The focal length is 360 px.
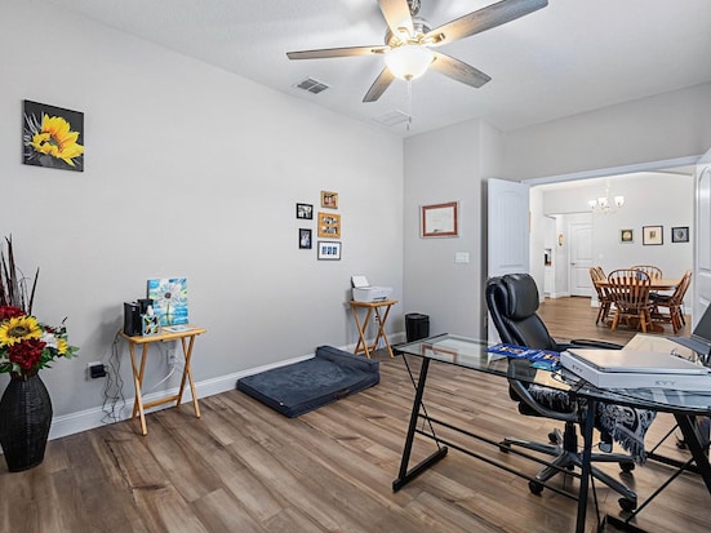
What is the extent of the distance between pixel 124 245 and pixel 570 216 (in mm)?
10574

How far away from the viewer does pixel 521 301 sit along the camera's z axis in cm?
224

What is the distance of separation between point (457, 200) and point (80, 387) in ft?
13.4

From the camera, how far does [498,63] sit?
3088 mm

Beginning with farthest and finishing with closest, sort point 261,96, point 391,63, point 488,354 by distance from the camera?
point 261,96 > point 391,63 > point 488,354

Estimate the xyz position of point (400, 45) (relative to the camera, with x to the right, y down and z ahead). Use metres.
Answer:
(0.27, -1.32, 2.18)

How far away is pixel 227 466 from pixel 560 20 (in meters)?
3.57

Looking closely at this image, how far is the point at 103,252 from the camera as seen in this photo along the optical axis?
257 cm

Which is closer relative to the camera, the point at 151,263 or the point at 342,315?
the point at 151,263

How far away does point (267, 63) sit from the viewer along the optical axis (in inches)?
122

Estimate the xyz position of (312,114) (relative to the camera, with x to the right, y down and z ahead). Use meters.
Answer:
(-0.46, -1.64, 3.91)

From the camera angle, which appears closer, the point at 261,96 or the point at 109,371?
the point at 109,371

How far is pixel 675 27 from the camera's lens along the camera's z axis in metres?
2.63

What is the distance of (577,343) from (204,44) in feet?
11.3

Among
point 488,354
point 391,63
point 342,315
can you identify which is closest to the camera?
point 488,354

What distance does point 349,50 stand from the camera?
2249 millimetres

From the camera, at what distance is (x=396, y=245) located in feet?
16.3

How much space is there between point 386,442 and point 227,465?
0.97 m

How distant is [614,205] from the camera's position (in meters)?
8.50

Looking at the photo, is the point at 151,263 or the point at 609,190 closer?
the point at 151,263

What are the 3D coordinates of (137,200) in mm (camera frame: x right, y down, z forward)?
(-1647, -497, 2720)

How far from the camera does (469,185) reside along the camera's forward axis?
442 centimetres

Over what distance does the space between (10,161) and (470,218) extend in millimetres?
4145
